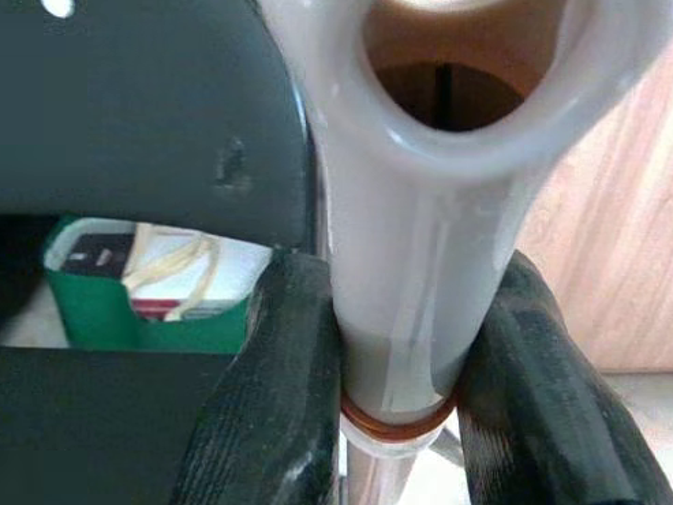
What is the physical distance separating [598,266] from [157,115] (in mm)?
622

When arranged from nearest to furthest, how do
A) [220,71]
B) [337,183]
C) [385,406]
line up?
[337,183]
[385,406]
[220,71]

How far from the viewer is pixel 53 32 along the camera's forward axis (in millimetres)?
350

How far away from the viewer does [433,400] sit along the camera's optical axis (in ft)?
0.277

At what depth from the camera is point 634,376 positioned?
989 mm

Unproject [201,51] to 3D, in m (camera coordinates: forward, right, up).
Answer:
(0.343, -0.082, 0.123)

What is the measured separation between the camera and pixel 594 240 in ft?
2.359

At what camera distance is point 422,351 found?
0.241 ft

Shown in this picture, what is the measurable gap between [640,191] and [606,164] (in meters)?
0.068

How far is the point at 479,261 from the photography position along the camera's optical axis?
6.1 cm

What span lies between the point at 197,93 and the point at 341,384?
306 millimetres

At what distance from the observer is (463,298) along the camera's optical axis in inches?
2.55

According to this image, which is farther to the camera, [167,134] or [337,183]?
[167,134]

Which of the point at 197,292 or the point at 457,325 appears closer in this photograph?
the point at 457,325

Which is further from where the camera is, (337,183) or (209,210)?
(209,210)

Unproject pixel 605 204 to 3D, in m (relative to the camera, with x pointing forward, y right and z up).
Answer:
(0.677, 0.332, 0.060)

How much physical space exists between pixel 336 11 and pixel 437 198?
0.080 ft

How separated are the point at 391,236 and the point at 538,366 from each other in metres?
0.025

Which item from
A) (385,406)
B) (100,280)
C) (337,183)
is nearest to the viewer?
(337,183)

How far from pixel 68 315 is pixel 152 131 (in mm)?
620

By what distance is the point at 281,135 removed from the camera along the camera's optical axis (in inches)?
13.65

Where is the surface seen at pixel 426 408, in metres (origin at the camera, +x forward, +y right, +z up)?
(0.086, 0.014, -0.024)

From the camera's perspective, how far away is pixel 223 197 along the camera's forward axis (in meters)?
0.364
